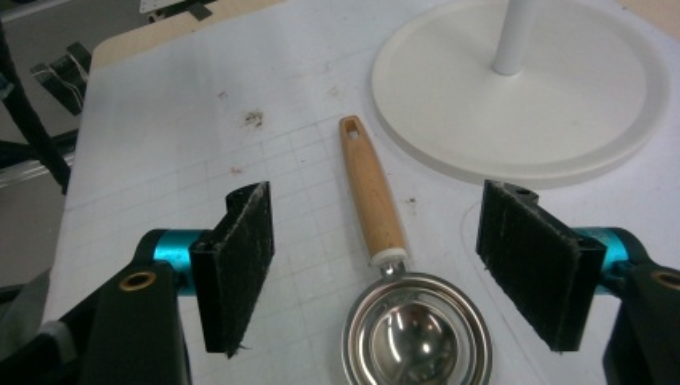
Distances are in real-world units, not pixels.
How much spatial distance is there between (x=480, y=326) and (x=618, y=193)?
0.415 ft

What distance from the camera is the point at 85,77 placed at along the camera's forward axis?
1424mm

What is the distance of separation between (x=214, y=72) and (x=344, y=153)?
18.7 centimetres

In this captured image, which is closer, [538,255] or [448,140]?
[538,255]

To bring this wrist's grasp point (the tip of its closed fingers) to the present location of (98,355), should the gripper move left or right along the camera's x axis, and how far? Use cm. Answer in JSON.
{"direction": "left", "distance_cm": 4.2}

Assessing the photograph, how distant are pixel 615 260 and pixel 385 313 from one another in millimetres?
130

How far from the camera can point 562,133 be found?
0.228m

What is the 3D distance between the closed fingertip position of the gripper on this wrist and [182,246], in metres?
0.057

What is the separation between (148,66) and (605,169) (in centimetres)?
42.8

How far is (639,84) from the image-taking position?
0.238 meters

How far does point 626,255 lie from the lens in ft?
0.228

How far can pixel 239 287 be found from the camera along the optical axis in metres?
0.077

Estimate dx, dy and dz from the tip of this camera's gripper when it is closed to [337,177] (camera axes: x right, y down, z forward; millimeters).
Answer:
(-11, -17, 141)

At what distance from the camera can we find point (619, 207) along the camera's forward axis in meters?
0.206

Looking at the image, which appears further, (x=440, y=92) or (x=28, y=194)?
(x=28, y=194)

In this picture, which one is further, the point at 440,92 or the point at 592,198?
the point at 440,92

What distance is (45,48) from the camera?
6.354 feet

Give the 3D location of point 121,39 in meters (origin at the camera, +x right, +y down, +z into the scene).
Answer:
(-0.281, -0.196, 0.444)

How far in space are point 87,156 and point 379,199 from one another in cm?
27.5

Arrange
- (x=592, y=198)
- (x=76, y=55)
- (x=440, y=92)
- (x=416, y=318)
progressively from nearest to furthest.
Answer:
1. (x=416, y=318)
2. (x=592, y=198)
3. (x=440, y=92)
4. (x=76, y=55)

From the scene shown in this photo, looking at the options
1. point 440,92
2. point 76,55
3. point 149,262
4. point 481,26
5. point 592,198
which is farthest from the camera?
point 76,55

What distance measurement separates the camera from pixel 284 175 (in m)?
0.262

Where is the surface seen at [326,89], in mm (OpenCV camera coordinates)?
(-12, -91, 308)

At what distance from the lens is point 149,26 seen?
44.7 cm

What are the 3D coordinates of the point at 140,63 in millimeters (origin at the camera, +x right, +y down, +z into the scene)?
(-223, -143, 387)

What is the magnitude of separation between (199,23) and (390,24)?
0.241 m

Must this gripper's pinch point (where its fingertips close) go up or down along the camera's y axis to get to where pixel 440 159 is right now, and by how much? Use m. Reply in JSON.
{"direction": "up", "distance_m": 0.028}
